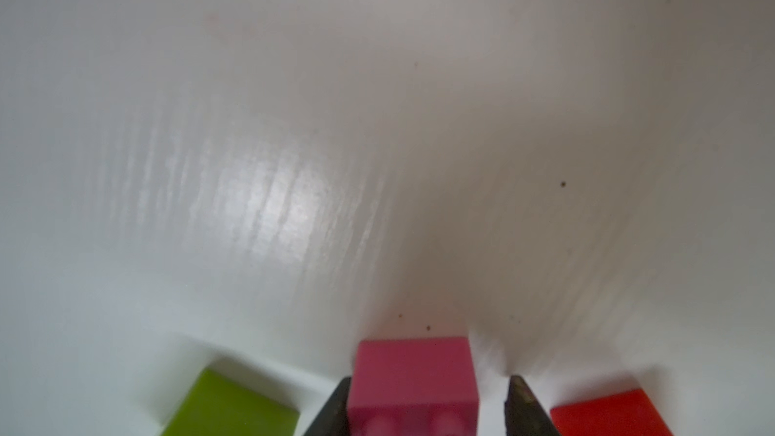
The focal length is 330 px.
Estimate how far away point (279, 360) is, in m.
0.10
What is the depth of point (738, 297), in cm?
10.8
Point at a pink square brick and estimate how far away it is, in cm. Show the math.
Location: (413, 404)
Opposite edges: (350, 423), (477, 417)
Span in pixels = sqrt((477 - 350)**2 + (423 - 417)**2) = 127 px
Physical span ~ 3.0 cm
Distance from the camera = focal length * physical span / span in pixels = 330 * 3.0 / 127 = 7.8 cm
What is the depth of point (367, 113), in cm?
7.5
